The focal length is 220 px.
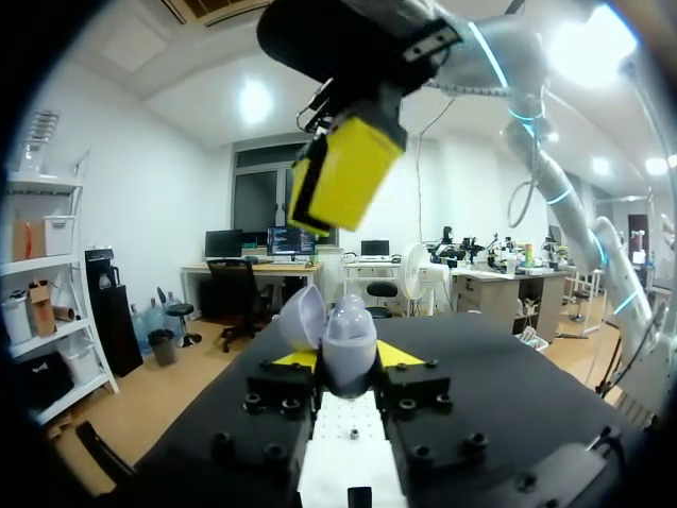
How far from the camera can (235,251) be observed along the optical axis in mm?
2548

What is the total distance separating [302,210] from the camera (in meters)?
0.102

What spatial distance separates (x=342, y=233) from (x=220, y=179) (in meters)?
2.040

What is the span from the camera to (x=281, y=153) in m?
2.937

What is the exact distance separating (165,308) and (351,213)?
239.3cm

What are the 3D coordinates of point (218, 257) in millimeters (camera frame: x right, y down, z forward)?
(-1512, 40, 2528)

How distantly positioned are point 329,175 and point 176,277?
2831 millimetres

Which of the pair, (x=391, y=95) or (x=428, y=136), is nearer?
(x=391, y=95)

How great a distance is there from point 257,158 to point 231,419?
337.9 cm

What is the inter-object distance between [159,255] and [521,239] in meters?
4.561

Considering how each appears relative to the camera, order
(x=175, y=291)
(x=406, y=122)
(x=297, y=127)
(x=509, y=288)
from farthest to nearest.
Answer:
(x=297, y=127), (x=406, y=122), (x=175, y=291), (x=509, y=288)

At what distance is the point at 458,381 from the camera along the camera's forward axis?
11.91 inches

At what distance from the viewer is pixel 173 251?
2092mm

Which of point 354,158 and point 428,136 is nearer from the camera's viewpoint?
point 354,158

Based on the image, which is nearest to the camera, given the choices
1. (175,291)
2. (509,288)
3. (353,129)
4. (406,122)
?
(353,129)

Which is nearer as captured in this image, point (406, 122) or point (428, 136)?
point (406, 122)

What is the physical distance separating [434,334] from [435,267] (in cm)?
69.3

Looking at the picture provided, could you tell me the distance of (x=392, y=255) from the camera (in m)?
2.717

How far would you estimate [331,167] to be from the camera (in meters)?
0.077

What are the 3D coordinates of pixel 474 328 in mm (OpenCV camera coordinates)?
(377, 208, 514)

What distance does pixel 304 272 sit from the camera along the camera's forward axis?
207.8 centimetres

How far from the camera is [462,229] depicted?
254.2cm

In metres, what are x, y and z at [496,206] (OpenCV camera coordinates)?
(2.137, -0.659, 2.434)
